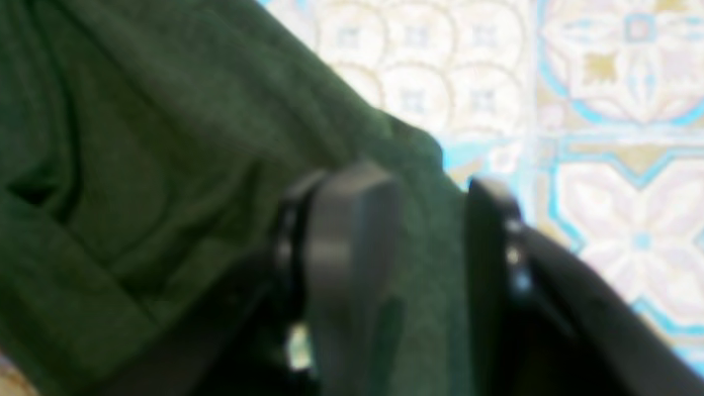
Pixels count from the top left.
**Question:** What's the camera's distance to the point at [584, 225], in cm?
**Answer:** 20.7 cm

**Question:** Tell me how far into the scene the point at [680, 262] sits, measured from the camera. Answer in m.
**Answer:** 0.200 m

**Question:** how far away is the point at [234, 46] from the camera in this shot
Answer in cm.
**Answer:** 23.1 cm

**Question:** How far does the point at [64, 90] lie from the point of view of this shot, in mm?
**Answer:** 231 mm

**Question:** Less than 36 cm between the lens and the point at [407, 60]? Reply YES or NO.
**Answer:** YES

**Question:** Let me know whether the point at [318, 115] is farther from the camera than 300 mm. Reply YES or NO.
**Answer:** NO

